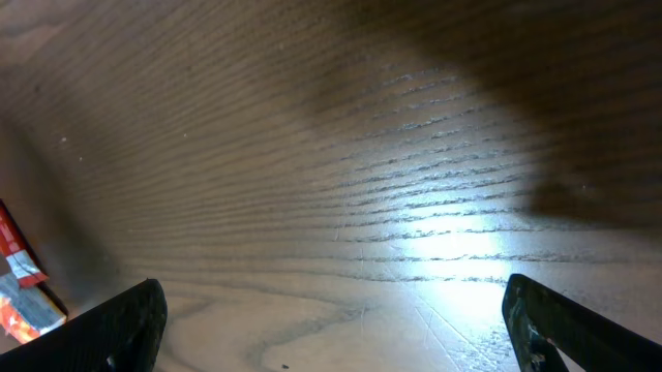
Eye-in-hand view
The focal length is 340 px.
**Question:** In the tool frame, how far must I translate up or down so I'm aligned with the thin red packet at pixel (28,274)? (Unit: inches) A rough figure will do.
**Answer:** down 5 inches

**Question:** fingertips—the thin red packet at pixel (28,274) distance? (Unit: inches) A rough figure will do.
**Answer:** 14 inches

